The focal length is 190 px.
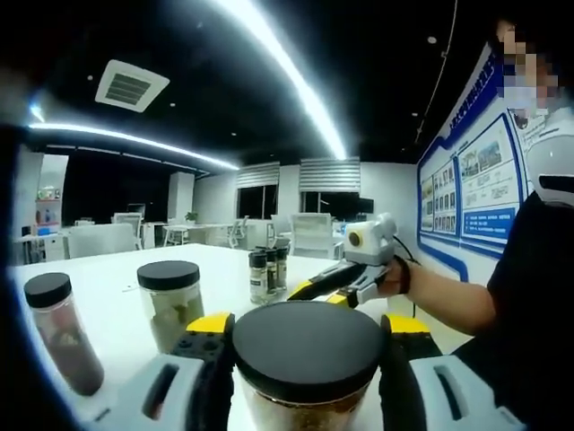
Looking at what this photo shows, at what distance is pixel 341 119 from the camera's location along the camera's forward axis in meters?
2.75

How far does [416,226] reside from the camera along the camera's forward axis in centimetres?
389.9

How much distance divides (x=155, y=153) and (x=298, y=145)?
3.60m

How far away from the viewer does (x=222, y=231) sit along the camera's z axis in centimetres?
396.5

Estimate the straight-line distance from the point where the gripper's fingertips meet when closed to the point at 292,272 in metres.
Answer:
0.53

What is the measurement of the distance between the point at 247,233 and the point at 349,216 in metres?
2.60

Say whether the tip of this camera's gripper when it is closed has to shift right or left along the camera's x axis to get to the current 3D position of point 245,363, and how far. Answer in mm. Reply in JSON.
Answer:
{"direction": "left", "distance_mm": 22}

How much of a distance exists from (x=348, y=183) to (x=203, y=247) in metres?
4.07

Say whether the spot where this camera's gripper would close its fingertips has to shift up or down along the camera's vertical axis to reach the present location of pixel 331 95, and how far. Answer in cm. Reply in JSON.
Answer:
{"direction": "up", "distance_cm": 190.1}

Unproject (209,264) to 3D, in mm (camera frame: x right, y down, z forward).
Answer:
(-361, 132, 673)

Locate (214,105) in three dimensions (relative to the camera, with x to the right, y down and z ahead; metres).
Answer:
(-1.266, -1.833, 2.105)

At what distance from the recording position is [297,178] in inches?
192.57

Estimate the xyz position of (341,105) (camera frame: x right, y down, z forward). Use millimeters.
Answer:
(593, -1860, 2318)

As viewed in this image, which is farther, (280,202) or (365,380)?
(280,202)

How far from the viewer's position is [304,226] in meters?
2.03

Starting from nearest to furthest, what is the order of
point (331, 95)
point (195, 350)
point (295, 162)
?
point (195, 350)
point (331, 95)
point (295, 162)

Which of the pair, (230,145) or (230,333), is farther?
(230,145)

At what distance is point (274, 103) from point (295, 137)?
1.25 meters

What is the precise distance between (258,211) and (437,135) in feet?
15.49

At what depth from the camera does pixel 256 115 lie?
2.57 metres

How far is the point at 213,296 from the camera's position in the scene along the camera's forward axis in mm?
388

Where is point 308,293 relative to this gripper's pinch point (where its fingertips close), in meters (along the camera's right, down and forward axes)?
(0.013, 0.046, 0.159)

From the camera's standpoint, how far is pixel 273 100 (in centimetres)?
217.9

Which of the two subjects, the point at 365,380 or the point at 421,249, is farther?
the point at 421,249

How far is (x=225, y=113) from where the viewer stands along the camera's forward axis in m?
2.39

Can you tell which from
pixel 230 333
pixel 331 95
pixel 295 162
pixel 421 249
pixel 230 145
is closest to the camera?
pixel 230 333

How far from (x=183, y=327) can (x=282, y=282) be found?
12.26 inches
